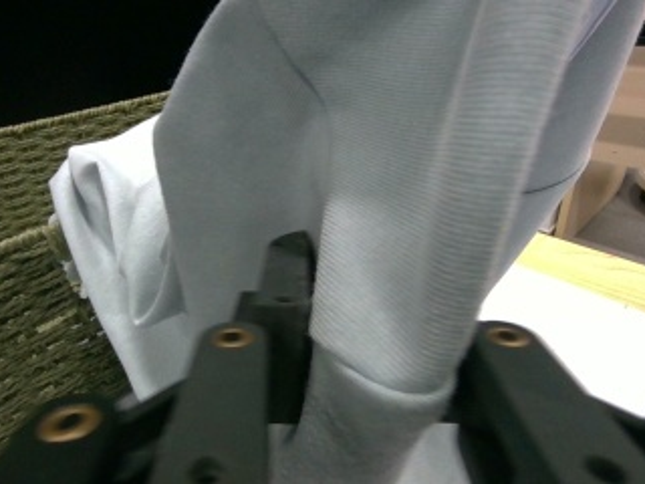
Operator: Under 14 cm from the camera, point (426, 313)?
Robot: yep
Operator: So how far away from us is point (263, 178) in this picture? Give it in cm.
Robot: 11.1
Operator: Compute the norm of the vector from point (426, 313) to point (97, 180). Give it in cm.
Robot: 17.7
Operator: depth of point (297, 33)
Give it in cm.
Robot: 8.3
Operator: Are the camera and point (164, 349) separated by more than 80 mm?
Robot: yep
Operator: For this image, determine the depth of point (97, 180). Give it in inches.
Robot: 7.7
